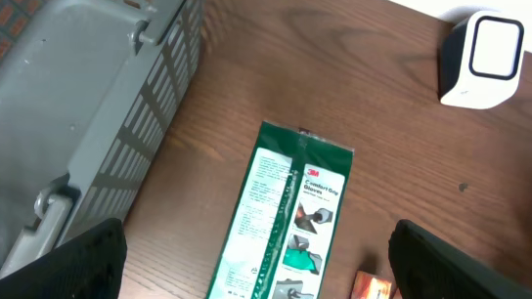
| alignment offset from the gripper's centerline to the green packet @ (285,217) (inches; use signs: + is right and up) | (1.5, -8.7) |
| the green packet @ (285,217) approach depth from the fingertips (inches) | 9.9 |
